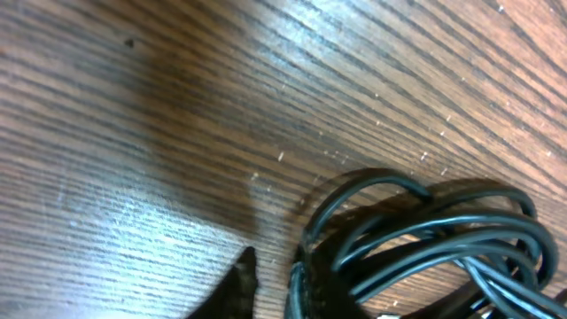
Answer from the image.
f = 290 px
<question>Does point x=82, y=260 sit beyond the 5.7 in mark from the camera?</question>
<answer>No</answer>
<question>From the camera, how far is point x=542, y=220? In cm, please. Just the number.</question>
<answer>13.4</answer>
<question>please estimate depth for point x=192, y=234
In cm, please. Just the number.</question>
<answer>9.9</answer>
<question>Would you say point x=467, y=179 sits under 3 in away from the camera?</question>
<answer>No</answer>
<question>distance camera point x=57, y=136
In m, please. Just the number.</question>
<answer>0.078</answer>
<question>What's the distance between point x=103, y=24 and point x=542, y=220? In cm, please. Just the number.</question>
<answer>18.8</answer>
